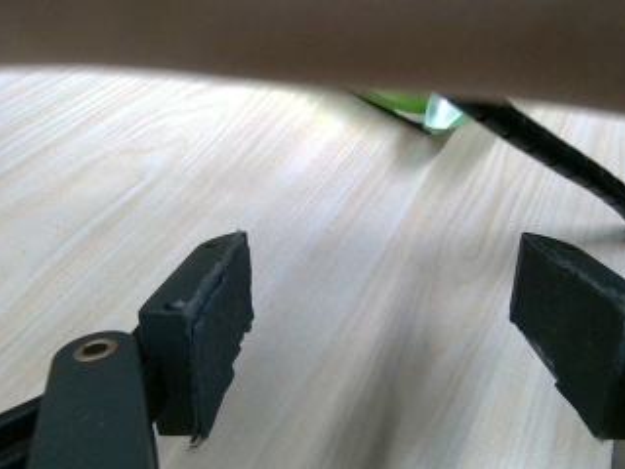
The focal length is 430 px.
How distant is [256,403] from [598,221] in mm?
184

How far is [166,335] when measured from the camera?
0.230 ft

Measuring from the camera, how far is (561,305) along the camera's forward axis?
8.1 cm

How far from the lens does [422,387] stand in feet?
0.51

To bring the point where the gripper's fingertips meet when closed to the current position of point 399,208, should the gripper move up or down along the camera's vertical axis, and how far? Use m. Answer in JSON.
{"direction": "up", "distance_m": 0.021}

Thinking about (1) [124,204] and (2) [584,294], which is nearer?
(2) [584,294]

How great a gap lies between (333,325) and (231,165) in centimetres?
10.4

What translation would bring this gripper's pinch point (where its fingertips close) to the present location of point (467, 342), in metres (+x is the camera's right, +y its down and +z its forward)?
(0.043, 0.036, 0.052)

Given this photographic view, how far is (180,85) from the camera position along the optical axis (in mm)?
269

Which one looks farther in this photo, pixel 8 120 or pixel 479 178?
pixel 8 120

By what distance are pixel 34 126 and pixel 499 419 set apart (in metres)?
0.27

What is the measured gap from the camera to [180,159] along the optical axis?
0.23 meters

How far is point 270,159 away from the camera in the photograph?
229 millimetres

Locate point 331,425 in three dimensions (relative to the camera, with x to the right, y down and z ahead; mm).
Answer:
(7, 66, 147)

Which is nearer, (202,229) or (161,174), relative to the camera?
(202,229)

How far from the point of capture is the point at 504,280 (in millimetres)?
182

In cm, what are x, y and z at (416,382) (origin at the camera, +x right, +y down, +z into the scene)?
(3.9, 5.5, 15.6)

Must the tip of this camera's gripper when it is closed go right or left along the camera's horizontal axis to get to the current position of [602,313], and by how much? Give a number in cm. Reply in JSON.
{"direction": "right", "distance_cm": 3.2}

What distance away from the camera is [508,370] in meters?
0.16

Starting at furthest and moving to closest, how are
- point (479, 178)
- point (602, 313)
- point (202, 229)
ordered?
point (479, 178), point (202, 229), point (602, 313)

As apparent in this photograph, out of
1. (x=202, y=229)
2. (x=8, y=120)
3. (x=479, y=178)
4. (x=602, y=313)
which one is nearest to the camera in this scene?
(x=602, y=313)

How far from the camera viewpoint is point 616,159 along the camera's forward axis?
0.759 feet

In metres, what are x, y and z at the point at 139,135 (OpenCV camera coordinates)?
(-0.094, -0.054, 0.240)

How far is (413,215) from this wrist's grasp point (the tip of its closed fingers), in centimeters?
9.9

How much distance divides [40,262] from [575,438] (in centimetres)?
22.2

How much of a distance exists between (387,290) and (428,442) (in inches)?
2.40
